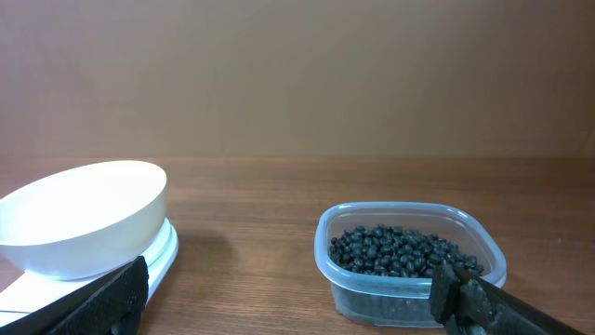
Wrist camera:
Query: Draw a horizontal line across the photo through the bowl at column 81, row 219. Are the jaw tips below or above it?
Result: Below
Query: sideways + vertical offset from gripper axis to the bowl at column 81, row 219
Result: Left: 267 millimetres, down: 142 millimetres
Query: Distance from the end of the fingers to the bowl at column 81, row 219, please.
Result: Approx. 385 millimetres
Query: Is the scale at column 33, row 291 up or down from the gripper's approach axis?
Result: Down
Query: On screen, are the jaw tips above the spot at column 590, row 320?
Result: Yep
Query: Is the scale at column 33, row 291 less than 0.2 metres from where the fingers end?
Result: Nope
